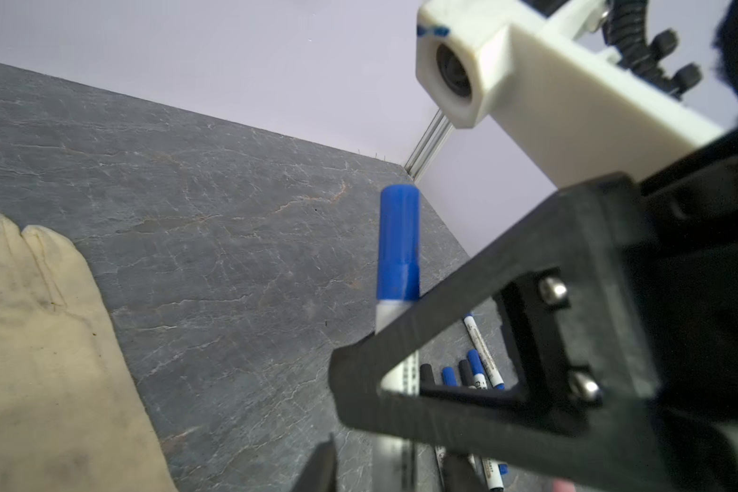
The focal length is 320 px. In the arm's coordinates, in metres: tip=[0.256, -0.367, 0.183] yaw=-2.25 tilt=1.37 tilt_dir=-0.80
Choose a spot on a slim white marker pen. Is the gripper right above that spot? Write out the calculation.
Slim white marker pen: pixel (399, 199)
Spot straight below the gripper: (380, 463)
Offset right in the image ≈ -0.022 m, ignoring height (the point only appears right of the landing spot because of the viewpoint)
Offset up in the image ≈ 0.048 m
Image right, in the arm's axes = (cos(yaw), sin(yaw)) = (cos(-2.25), sin(-2.25)) = (-0.628, -0.778)
Image up, in the arm's axes = (-sin(yaw), cos(yaw)) = (0.778, -0.628)
Move = offset right · image right + offset up · image up = -0.022 · (-0.628, -0.778) + 0.048 · (0.778, -0.628) = (0.051, -0.013) m
Target = tip + move = (0.256, -0.367) + (0.051, -0.013) = (0.307, -0.380) m
Length of the move = √(0.051² + (-0.013)²) = 0.053 m
Lined up (within 0.02 m)? 0.053 ≥ 0.02, so no
